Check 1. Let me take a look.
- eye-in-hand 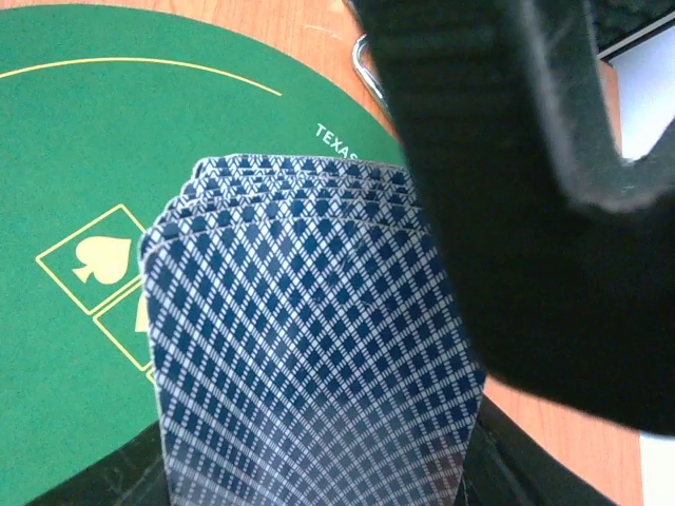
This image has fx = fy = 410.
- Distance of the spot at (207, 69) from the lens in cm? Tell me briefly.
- The spot at (207, 69) sits about 29.5 cm away.
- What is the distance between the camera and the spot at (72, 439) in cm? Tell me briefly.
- 22.5 cm or so.
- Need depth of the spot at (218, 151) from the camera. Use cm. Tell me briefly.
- It's 29.0 cm away.
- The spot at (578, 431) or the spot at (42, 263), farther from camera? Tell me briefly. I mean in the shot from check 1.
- The spot at (578, 431) is farther.
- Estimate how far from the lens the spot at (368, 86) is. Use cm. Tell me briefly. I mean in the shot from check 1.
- I'd estimate 36.1 cm.
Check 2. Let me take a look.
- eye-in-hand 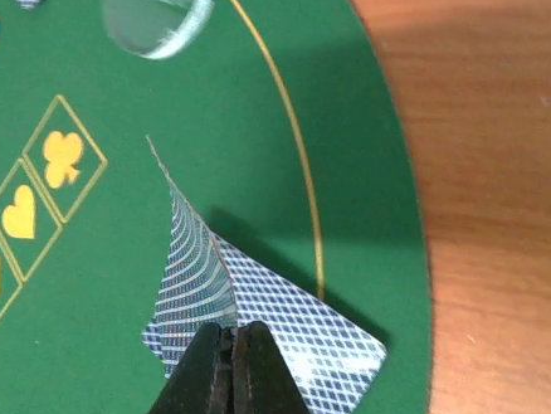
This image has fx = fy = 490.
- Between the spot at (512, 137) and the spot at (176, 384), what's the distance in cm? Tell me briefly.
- They're about 12.6 cm apart.
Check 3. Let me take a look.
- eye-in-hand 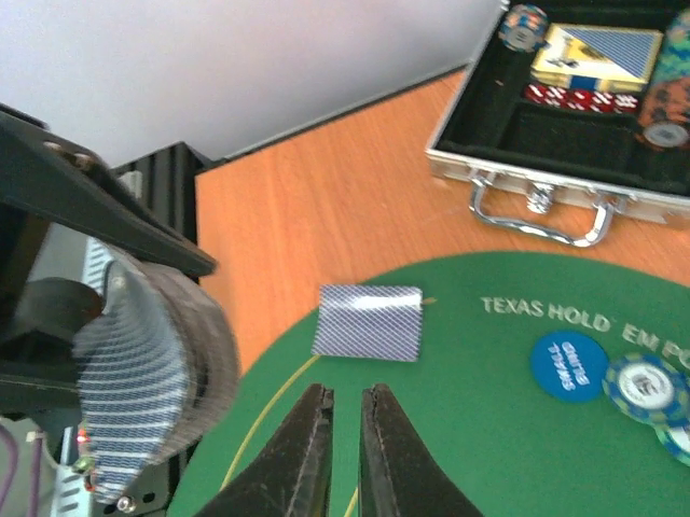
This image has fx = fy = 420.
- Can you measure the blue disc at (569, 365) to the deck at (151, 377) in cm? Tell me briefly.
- Around 27.4 cm, point to point.
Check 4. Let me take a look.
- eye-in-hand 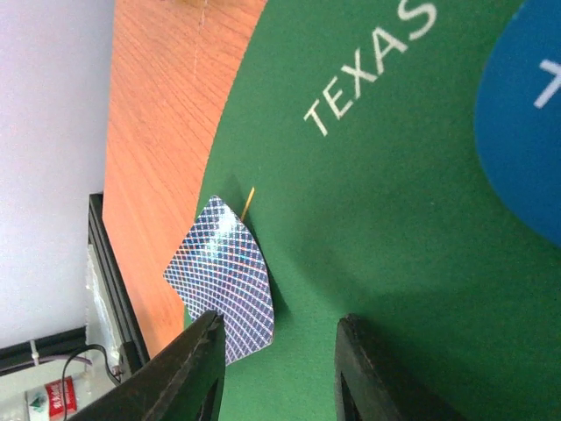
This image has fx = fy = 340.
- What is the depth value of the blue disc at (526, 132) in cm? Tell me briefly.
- I'd say 5.6 cm.
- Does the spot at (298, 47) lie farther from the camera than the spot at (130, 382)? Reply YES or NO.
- YES
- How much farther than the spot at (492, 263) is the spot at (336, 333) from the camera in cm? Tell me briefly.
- The spot at (336, 333) is 3.6 cm farther back.
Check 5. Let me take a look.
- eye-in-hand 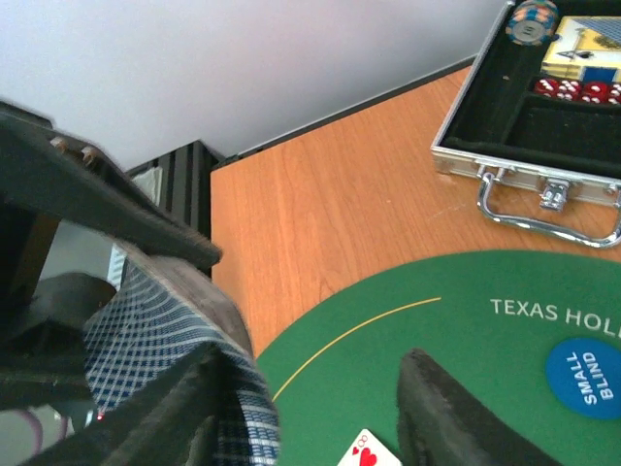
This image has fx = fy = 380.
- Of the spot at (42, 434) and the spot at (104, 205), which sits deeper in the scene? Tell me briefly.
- The spot at (42, 434), I'd say.
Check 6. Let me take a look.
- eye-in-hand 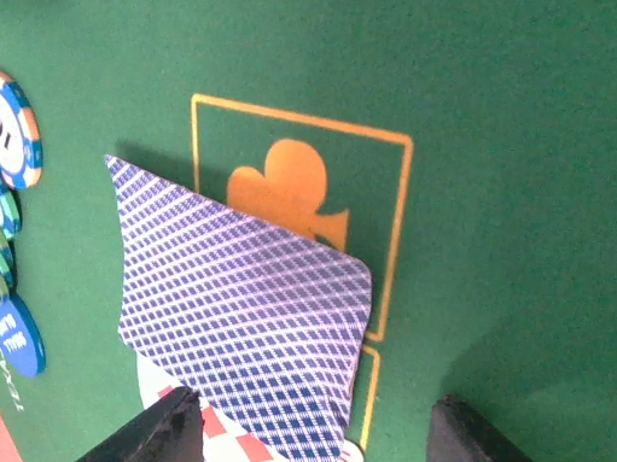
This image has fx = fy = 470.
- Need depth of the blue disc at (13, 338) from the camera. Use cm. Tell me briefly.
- About 22.2 cm.
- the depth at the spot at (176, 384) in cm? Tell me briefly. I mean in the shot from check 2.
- About 7.0 cm.
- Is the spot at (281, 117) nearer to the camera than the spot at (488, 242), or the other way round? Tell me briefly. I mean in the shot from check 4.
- The spot at (488, 242) is the nearer one.
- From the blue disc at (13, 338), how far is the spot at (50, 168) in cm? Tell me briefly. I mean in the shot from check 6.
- I'd say 10.8 cm.
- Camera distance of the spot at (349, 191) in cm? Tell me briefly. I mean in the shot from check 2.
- The camera is 17.4 cm from the spot at (349, 191).
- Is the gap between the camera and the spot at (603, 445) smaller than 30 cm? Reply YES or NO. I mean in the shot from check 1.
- NO
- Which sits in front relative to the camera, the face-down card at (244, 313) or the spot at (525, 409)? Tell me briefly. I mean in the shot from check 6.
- The spot at (525, 409) is closest.
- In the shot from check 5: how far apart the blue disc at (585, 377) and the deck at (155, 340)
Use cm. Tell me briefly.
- 26.3 cm
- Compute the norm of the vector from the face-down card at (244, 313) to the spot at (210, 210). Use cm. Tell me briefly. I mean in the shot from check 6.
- Around 2.5 cm.
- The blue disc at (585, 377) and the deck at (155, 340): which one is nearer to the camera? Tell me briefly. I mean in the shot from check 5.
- Looks like the deck.
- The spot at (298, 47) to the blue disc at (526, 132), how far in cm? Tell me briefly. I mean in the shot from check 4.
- 6.7 cm
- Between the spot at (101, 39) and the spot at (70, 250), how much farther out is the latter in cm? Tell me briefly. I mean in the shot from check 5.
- 11.7 cm.
